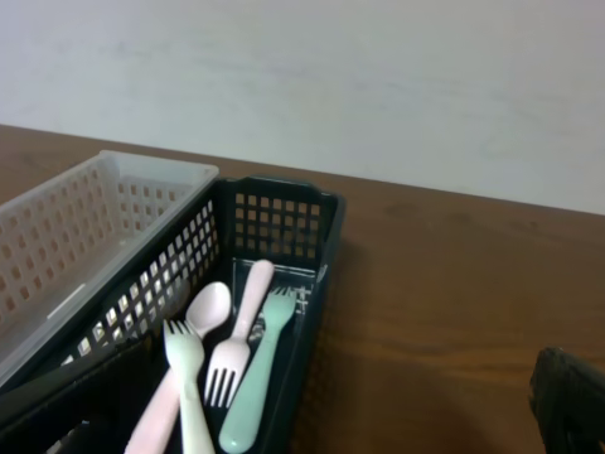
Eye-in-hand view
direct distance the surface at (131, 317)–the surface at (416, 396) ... 202 millimeters
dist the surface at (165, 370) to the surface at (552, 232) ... 472 millimeters
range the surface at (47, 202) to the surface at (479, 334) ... 372 millimeters
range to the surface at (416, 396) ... 285 millimeters
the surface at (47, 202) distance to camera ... 342 millimeters
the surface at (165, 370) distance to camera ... 295 millimeters
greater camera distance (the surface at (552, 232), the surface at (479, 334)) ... the surface at (552, 232)
